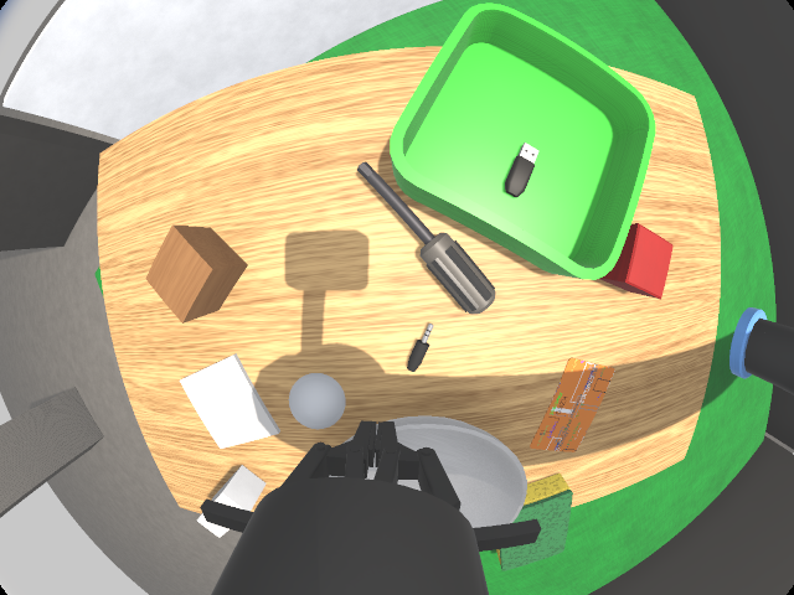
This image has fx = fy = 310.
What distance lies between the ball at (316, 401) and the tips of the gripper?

5.3 cm

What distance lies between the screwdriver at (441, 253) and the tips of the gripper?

10.6 cm

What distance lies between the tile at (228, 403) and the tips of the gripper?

15.2 cm

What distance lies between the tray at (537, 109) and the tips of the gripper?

23.9 cm

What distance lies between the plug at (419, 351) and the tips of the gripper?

6.9 cm

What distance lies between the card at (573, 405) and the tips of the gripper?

17.4 cm

